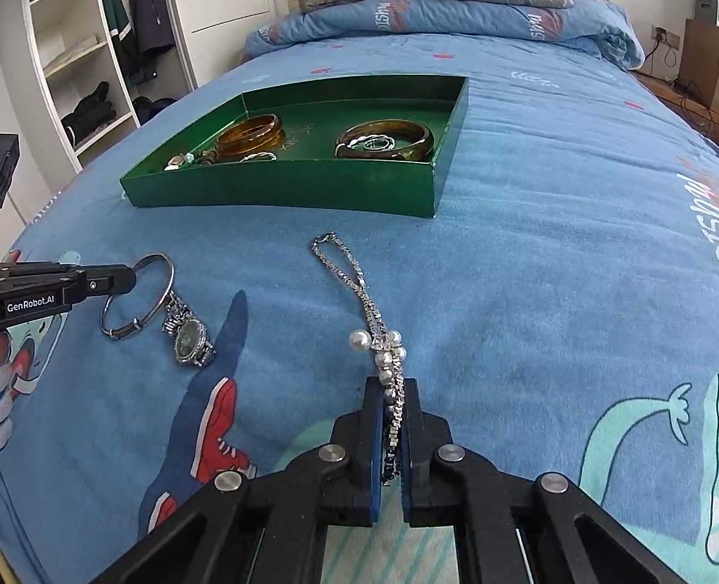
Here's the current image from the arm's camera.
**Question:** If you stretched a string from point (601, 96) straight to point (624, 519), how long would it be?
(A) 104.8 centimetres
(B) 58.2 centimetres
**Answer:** B

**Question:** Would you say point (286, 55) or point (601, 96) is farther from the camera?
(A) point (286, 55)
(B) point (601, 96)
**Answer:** A

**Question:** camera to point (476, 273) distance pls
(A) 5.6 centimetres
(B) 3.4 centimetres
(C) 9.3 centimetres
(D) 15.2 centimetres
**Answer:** D

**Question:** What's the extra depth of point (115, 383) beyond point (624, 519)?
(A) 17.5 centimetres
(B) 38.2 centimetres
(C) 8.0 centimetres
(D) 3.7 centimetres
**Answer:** C

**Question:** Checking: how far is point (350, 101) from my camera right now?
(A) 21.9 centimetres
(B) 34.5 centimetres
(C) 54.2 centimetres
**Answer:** B

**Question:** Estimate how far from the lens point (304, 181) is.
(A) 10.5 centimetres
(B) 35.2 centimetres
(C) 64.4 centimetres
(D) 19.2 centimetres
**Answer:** D

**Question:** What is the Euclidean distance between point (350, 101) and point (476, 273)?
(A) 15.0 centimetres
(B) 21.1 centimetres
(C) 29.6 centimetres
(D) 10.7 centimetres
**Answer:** C

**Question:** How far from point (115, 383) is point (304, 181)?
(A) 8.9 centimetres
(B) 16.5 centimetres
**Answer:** B

